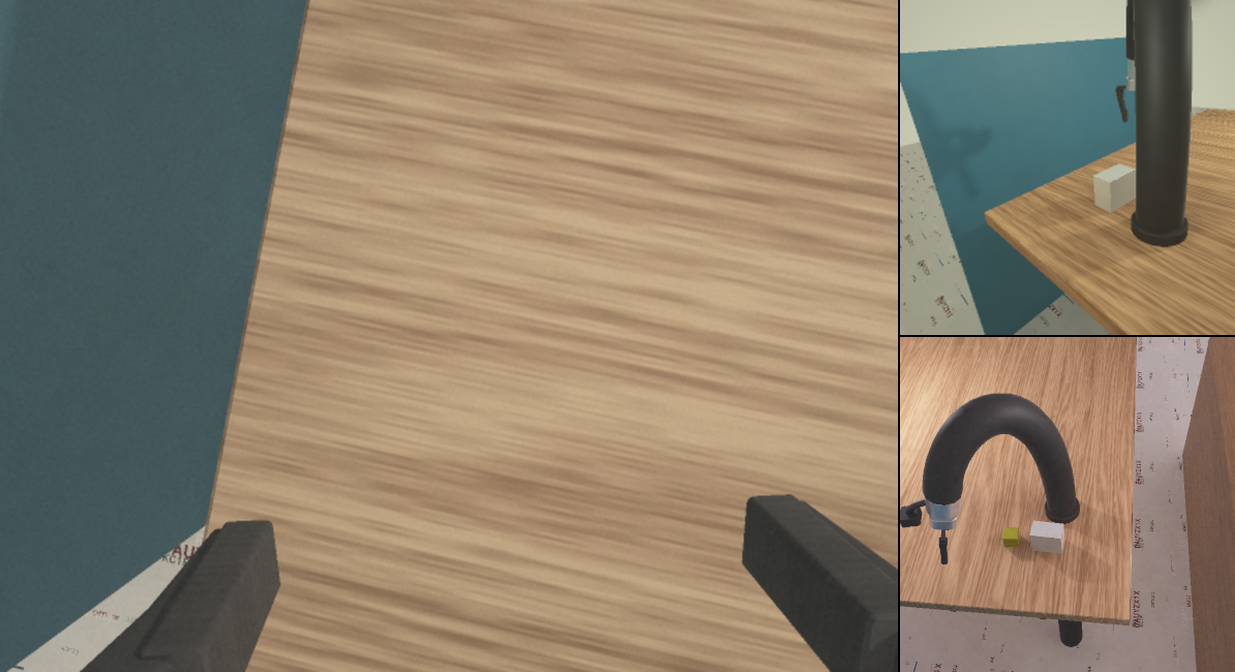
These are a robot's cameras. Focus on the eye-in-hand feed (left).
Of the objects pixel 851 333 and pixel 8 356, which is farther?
pixel 8 356

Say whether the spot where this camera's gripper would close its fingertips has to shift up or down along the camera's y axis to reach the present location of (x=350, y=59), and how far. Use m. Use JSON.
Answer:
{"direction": "up", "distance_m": 0.132}

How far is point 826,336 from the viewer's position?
196 millimetres

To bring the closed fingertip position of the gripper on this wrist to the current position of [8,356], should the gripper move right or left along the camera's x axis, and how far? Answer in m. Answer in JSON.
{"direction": "left", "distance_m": 0.408}

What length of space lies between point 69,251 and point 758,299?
0.616 meters

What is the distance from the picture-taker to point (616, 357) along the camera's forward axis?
0.201 metres

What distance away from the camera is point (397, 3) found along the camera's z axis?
0.662 feet

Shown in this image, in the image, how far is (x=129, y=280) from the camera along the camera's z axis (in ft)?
2.256

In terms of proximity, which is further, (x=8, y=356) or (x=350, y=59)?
(x=8, y=356)

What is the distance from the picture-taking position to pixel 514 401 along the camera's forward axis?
20.3 cm

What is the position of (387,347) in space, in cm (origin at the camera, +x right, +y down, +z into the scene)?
(-2.1, 0.4, 20.6)

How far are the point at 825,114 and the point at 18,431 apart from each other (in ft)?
2.198

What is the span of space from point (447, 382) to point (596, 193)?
0.268 ft

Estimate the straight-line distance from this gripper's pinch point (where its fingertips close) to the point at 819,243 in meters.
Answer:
0.158

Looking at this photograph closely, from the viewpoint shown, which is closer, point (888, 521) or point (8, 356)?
point (888, 521)

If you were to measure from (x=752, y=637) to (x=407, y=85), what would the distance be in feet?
0.726

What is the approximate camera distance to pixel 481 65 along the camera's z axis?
7.90 inches

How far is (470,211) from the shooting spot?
20.2 cm

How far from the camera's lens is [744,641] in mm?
201

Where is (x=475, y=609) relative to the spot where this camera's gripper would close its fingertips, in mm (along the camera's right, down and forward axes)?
(-2, 59, 101)

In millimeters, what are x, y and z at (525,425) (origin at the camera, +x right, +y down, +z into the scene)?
(26, 31, 203)

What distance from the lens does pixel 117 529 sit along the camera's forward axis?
2.544ft

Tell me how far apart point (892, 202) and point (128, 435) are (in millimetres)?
804

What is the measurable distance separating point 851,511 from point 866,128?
0.127 m

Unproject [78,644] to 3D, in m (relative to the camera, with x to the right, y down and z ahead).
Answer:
(-0.694, 0.579, 1.109)
